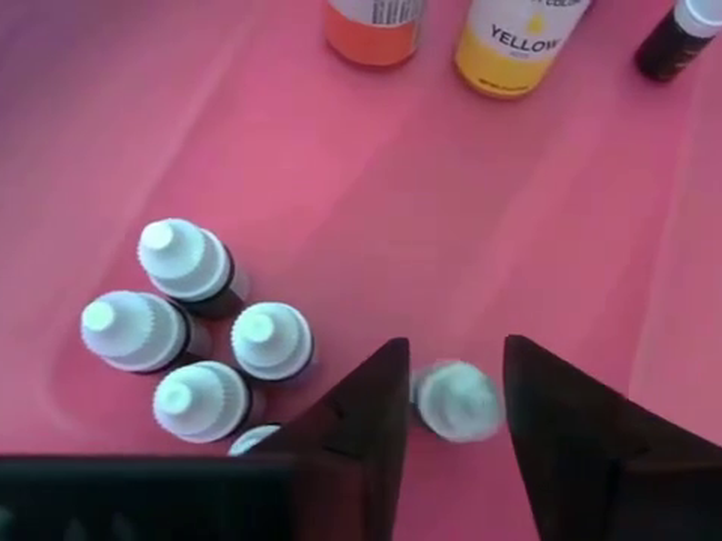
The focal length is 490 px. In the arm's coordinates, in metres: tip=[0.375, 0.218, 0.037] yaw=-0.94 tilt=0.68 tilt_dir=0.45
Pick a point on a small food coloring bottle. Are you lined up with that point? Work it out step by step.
Small food coloring bottle: pixel (458, 404)
Going straight down, the gripper lands at: (456, 363)
Offset right in the picture ≈ 0.001 m
Offset up in the picture ≈ -0.009 m
Picture right, in the arm's axes = (cos(yaw), sin(yaw)) = (cos(-0.94), sin(-0.94)) = (0.590, -0.808)
Picture up, in the arm's axes = (-sin(yaw), cos(yaw)) = (0.808, 0.590)
Move = offset right · picture right + offset up · picture up = 0.001 · (0.590, -0.808) + (-0.009) · (0.808, 0.590) = (-0.007, -0.006) m
Target = tip + move = (0.375, 0.218) + (-0.007, -0.006) = (0.368, 0.212) m
Distance to move = √((-0.007)² + (-0.006)²) = 0.009 m
Lined up (within 0.02 m)? 0.009 < 0.02, so yes
